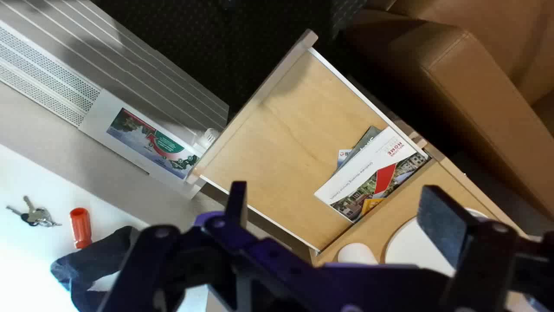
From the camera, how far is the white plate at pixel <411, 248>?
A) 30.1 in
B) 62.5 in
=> A)
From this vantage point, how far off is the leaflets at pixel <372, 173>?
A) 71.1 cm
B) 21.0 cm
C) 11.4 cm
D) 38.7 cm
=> A)
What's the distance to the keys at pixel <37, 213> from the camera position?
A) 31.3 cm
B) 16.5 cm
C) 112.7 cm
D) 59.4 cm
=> D)
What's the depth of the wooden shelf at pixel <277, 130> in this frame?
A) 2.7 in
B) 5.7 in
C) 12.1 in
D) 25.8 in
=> D)
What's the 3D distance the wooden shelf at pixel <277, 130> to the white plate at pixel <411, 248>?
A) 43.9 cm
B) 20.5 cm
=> A)
